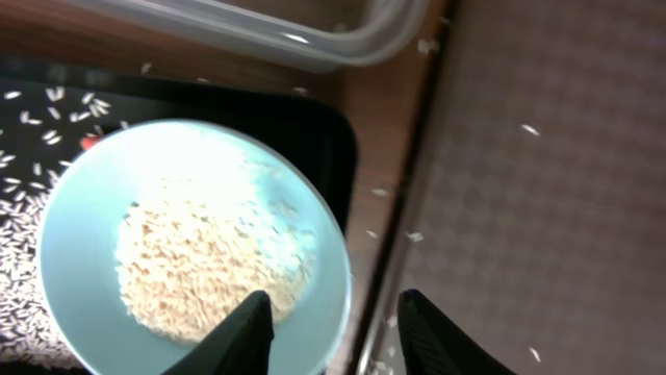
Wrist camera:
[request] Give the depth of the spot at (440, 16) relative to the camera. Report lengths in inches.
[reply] 7.3 inches
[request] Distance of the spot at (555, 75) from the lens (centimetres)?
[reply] 19.3 centimetres
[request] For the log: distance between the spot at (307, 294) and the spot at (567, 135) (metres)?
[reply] 0.177 metres
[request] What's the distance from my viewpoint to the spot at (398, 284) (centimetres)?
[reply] 21.0 centimetres
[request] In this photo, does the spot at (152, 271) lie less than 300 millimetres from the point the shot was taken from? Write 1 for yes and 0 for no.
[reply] 1
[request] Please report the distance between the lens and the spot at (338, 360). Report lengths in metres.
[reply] 0.218 metres
